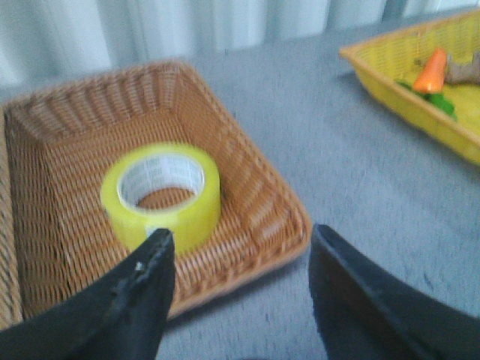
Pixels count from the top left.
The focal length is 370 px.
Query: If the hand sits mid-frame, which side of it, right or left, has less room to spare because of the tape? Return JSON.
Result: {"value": "left"}
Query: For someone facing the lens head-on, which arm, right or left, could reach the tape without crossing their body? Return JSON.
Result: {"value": "right"}
